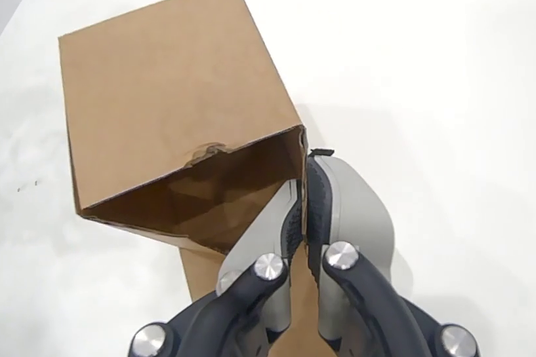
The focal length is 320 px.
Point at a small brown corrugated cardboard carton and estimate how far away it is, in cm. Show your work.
Pixel: (184, 126)
Opposite edges: (73, 187), (294, 107)
Size in the image = √((294 - 73)² + (187 - 107)²) = 235 px
Real size ≈ 7.8 cm
Depth = focal length × real size / size in the image = 320 × 7.8 / 235 = 10.6 cm
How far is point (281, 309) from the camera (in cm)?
8.4
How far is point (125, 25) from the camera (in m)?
0.125
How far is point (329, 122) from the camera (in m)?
0.204
